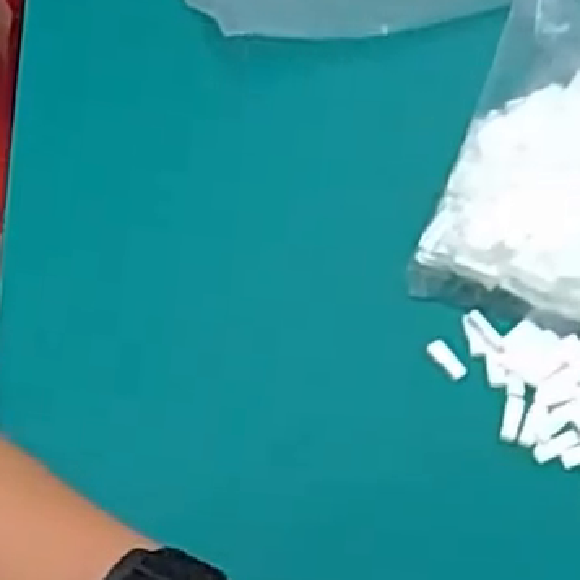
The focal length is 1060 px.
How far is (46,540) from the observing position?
339 mm

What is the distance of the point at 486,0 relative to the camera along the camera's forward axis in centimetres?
56.9

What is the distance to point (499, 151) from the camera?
48.6cm

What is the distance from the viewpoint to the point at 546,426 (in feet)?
1.442

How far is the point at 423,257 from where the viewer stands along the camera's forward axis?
0.467 meters

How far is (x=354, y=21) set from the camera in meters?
0.563
